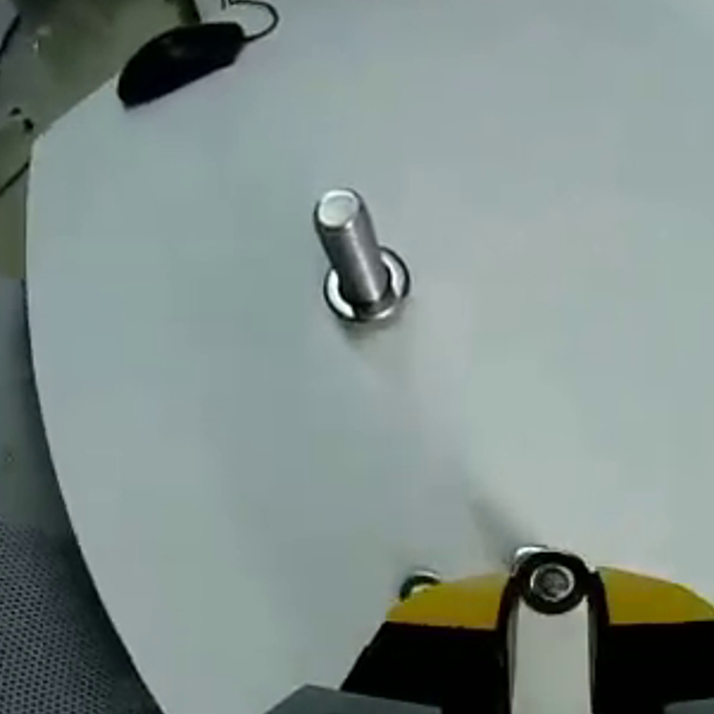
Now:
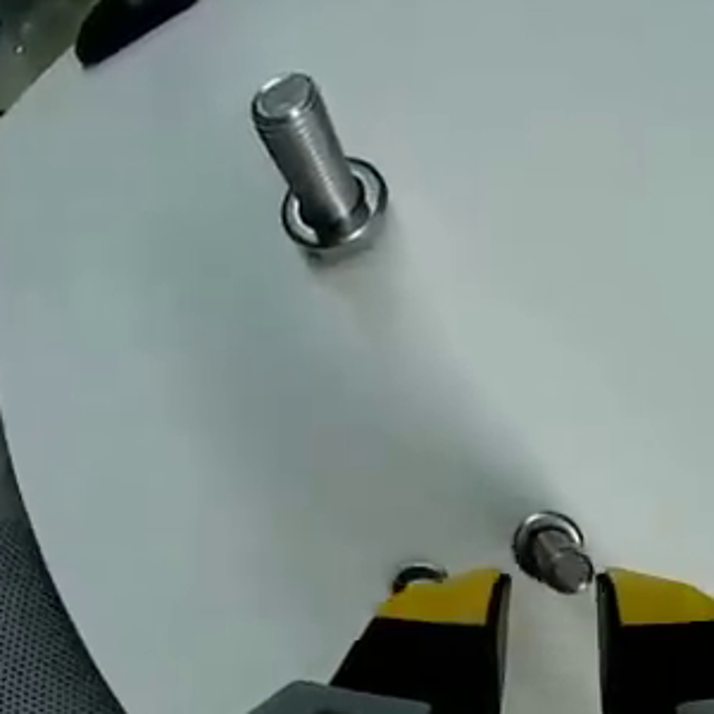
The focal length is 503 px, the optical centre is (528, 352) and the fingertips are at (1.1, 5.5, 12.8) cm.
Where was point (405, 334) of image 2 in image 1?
[423, 394]
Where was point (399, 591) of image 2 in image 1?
[405, 597]
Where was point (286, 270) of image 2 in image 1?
[320, 333]
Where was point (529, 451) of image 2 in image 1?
[523, 492]
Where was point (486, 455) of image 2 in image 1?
[486, 495]
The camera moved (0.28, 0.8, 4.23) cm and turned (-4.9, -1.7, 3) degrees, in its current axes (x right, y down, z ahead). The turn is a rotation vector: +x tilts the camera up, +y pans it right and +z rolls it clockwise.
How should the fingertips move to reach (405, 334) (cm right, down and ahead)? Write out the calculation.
In image 1: (423, 394)
Lens distortion: small
Corrected for the turn = (423, 394) rotated by (4.9, 1.7, -3) degrees = (440, 356)
Disparity in x = 440 - 405 = 35 px
Pixels from centre = 440 - 528 = -88 px
Depth = (focal length * move right - pixels from centre * move ahead) / disparity = (503 * 0.28 - (-88) * 4.23) / 35 = (140.84 - (-372.24)) / 35 = 513.08 / 35 = 14.7 cm
Right of the camera = (x - centre x) * depth / focal length = (405 - 528) * 14.7 / 503 = -3.6 cm
Down from the camera = (y - centre y) * depth / focal length = (334 - 352) * 14.7 / 503 = -0.5 cm
Offset = (right, down, depth) - fingertips = (-3.6, -0.5, 14.7) - (1.1, 5.5, 12.8) = (-4.7, -6.0, 1.9) cm
If I closed now, would that point be between the fingertips? no
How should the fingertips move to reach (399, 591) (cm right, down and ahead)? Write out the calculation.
In image 1: (405, 597)
Lens distortion: too large to triangulate
Estimated depth: about 12.9 cm
Right of the camera: about -3.7 cm
Down from the camera: about 6.9 cm
Offset = (right, down, depth) - fingertips = (-3.7, 6.9, 12.9) - (1.1, 5.5, 12.8) = (-4.8, 1.4, 0.1) cm
If I closed now, would that point be between the fingertips? maybe
